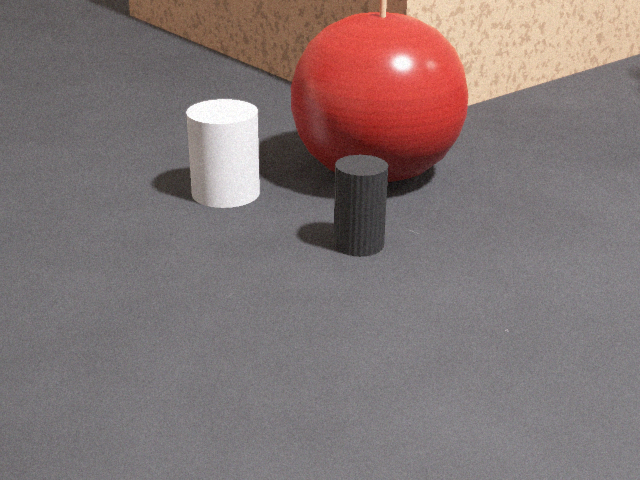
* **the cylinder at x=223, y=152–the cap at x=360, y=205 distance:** 6 cm.
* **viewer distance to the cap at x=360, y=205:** 29 cm.
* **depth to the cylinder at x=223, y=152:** 32 cm.
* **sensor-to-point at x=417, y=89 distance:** 31 cm.
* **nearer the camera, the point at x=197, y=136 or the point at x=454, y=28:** The point at x=197, y=136.
